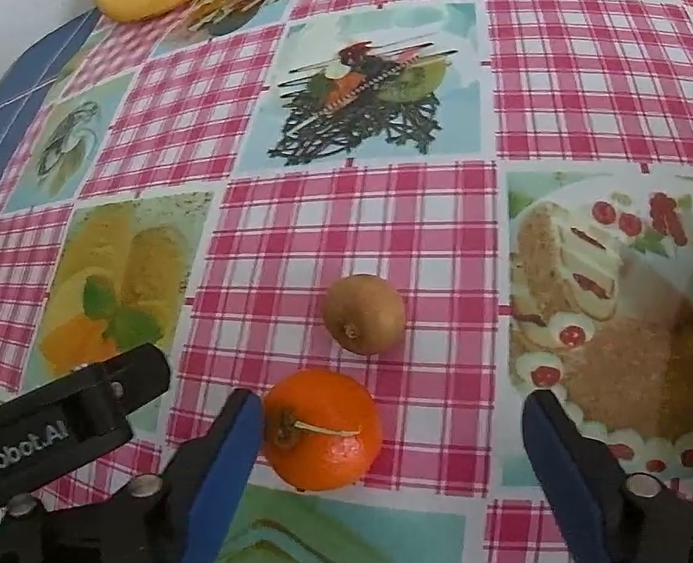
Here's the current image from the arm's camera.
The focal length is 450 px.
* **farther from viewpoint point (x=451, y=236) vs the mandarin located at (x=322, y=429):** point (x=451, y=236)
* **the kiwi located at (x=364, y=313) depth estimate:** 5.3 in
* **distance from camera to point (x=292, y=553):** 5.2 in
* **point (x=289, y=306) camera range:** 6.7 in
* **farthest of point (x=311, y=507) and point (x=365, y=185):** point (x=365, y=185)
